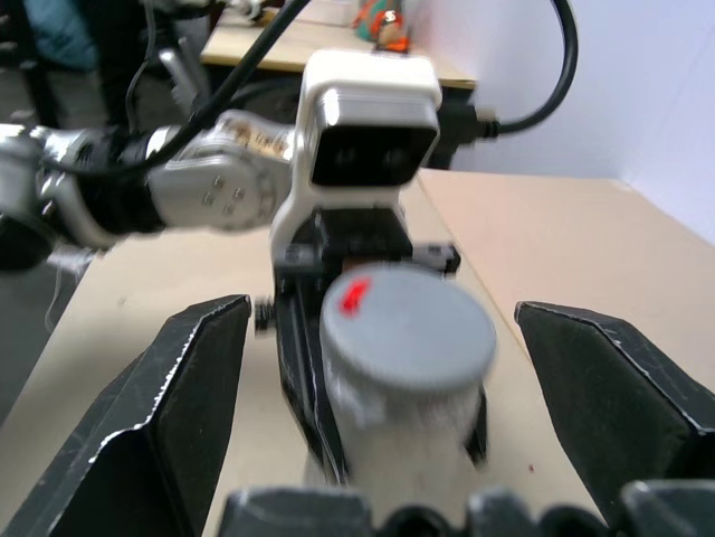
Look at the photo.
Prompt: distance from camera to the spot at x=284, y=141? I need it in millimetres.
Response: 231 mm

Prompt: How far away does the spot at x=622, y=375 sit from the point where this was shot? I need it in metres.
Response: 0.070 m

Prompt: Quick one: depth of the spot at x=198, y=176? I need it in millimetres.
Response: 225 mm

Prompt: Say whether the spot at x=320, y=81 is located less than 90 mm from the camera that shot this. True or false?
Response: false

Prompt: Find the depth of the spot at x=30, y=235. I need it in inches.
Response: 9.3 in

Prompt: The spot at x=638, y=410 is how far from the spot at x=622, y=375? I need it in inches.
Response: 0.2 in

